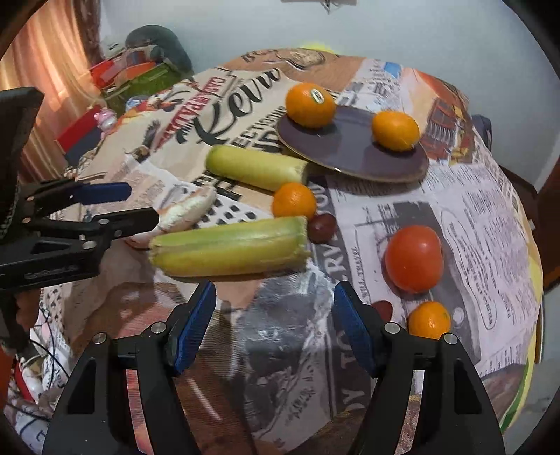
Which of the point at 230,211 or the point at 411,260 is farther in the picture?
the point at 230,211

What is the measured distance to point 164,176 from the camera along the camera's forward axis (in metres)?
0.235

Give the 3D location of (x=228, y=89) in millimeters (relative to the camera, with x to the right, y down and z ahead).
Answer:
(-95, -296, 373)

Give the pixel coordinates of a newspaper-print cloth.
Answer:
(472,224)

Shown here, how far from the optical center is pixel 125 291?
138 mm

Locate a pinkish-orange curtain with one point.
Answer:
(52, 63)

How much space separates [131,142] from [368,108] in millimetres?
408

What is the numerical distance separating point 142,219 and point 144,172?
138 mm

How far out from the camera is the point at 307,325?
5.07 inches

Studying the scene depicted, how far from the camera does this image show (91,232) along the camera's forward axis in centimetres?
9.3

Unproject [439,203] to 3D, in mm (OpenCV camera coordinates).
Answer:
(179, -31, 181)

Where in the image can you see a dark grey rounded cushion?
(157, 42)

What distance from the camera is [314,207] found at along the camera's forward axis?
163mm

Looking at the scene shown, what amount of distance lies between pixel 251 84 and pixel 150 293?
1.233 feet

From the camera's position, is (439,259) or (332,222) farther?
(332,222)

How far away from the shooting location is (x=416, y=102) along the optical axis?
0.294m

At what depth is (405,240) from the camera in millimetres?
130

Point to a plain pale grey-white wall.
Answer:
[244,25]

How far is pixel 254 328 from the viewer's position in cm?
12.9

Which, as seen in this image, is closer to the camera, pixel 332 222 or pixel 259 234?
pixel 259 234

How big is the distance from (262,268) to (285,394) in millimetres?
83
